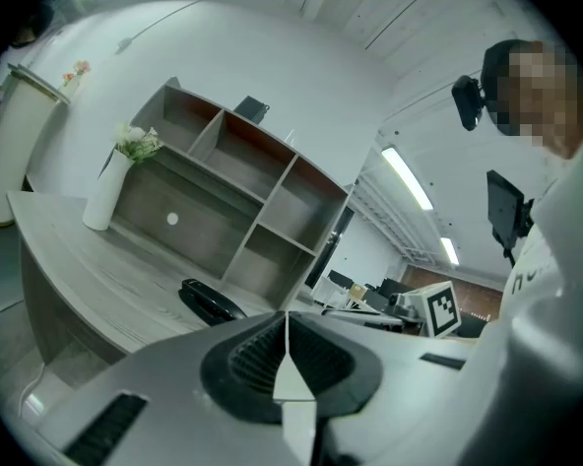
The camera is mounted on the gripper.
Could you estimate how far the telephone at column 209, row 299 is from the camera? About 27.7 centimetres from the camera.
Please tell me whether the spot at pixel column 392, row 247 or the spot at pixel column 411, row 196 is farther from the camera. It would be the spot at pixel column 392, row 247.
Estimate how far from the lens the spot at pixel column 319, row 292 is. Estimated at 349.0 centimetres.
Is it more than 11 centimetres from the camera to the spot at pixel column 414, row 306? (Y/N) Y
